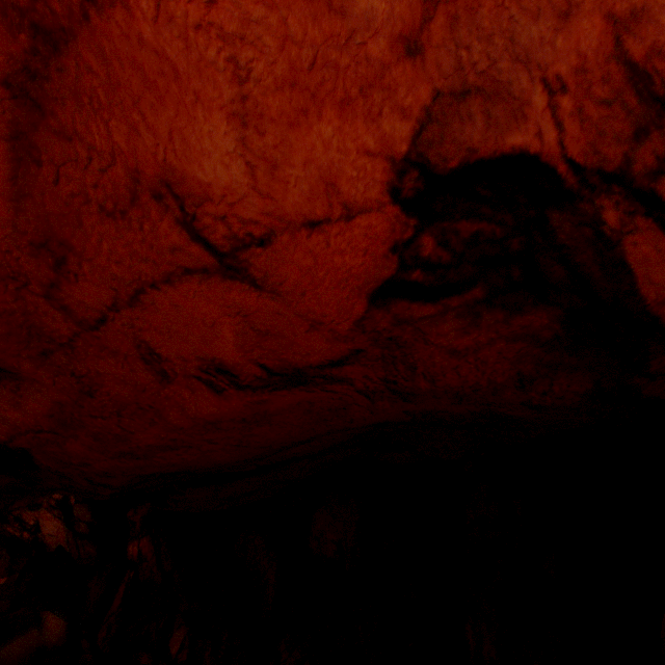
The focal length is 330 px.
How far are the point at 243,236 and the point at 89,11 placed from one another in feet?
4.94

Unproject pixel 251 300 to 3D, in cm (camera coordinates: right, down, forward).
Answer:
(-73, -29, 302)

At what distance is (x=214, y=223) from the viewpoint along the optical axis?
8.61 feet

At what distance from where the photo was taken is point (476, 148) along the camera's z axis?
265 centimetres

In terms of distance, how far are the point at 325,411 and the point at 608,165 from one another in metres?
3.93

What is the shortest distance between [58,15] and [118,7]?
0.38m

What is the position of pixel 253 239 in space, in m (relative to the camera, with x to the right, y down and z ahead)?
(-0.65, -0.76, 2.73)

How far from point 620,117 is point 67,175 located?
4287 millimetres

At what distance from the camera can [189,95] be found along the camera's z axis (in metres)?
2.18

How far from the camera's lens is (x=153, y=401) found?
3756 millimetres

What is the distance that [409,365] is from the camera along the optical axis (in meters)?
3.86

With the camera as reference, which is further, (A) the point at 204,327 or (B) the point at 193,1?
(A) the point at 204,327

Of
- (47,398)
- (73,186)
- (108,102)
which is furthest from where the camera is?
(47,398)

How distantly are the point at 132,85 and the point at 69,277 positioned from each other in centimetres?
161

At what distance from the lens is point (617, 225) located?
2.94 m

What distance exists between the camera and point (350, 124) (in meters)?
2.39

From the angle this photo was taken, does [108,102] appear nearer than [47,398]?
Yes

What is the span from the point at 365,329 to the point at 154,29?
8.74 ft

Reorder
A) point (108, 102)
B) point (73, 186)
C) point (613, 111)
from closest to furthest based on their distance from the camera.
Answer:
point (108, 102)
point (73, 186)
point (613, 111)

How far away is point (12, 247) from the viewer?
262 cm

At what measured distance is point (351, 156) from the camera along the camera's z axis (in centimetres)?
250

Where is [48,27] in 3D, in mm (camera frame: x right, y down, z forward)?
(-1714, -1840, 2006)

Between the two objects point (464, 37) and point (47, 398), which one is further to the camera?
point (47, 398)
